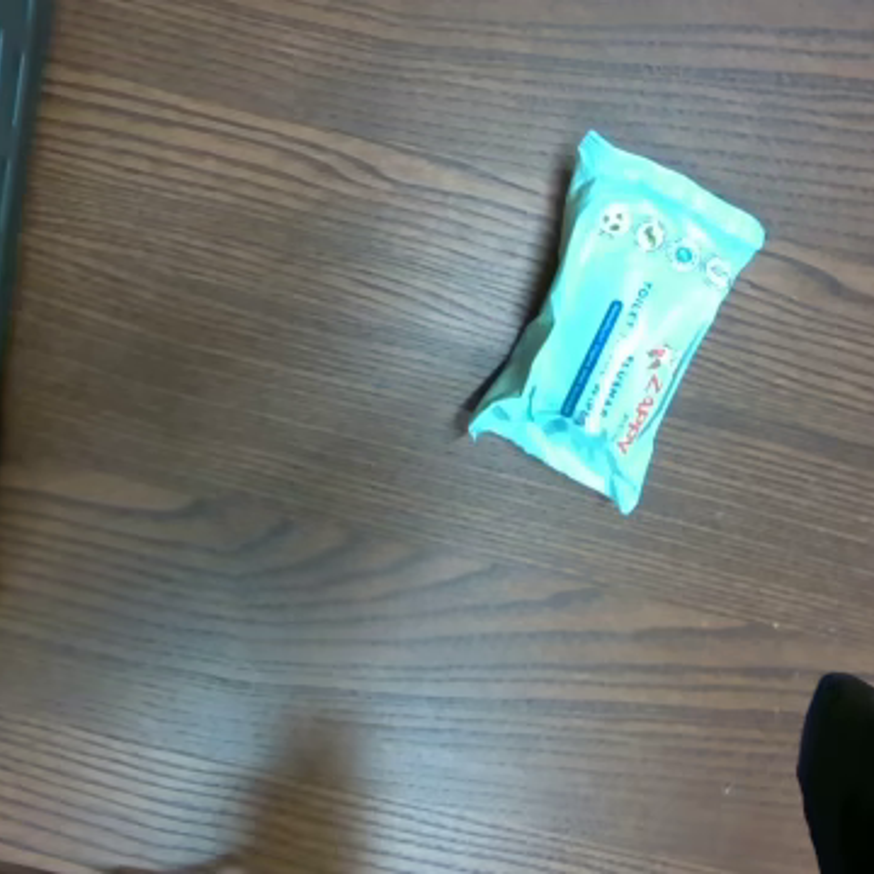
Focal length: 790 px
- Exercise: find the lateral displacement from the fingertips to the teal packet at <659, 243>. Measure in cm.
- 10.9 cm to the right
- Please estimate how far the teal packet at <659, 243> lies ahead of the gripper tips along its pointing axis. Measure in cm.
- 23.4 cm
